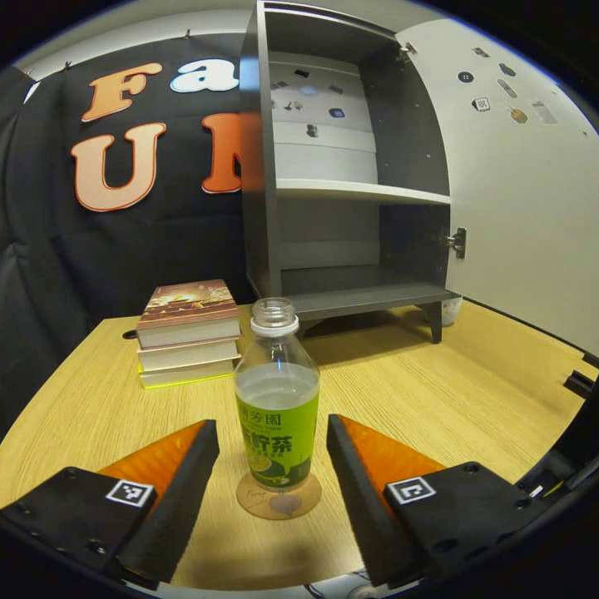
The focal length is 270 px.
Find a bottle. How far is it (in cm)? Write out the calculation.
Location: (276, 373)
Edge pixels: (235, 393), (318, 393)
Size in the image = 318 - 235 = 83 px
True size: about 5.3 cm
Depth = focal length * true size / size in the image = 270 * 5.3 / 83 = 17.2 cm
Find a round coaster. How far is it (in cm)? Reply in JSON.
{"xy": [261, 500], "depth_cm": 19.0}
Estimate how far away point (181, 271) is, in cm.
77.1
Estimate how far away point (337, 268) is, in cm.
64.5
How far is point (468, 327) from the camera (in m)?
0.556
